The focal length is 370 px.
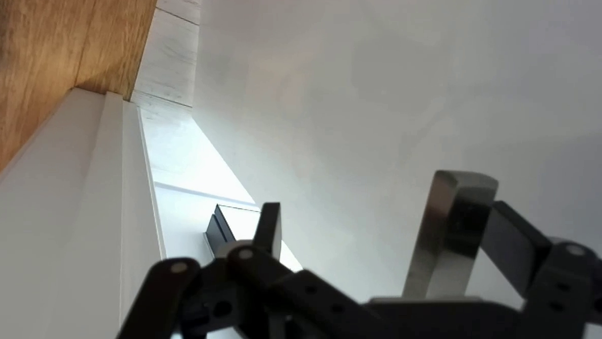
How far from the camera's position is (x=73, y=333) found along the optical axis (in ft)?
0.713

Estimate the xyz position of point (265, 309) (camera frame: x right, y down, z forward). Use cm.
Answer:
(-0.9, 3.7, 9.9)

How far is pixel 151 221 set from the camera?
379 millimetres

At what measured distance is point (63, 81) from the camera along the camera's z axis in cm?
88.8

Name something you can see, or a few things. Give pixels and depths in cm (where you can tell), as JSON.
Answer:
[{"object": "silver lever handle", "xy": [446, 238], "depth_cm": 14.2}, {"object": "white moulding", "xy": [80, 243], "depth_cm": 30.5}, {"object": "white door", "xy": [339, 116]}]

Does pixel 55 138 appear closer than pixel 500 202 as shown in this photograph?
No

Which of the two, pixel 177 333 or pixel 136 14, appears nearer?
pixel 177 333

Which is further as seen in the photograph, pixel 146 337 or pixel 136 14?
pixel 136 14

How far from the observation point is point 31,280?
0.827 feet

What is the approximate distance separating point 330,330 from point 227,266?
0.045 m

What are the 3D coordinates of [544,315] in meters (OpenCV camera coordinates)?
(0.052, 0.031, 0.078)

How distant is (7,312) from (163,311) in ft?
0.639

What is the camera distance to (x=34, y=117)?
896mm

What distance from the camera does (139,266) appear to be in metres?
0.299

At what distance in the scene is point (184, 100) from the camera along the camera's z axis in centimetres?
94.9

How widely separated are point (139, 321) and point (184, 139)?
932 mm

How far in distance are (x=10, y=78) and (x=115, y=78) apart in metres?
0.208

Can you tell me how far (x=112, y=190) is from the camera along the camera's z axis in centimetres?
41.5
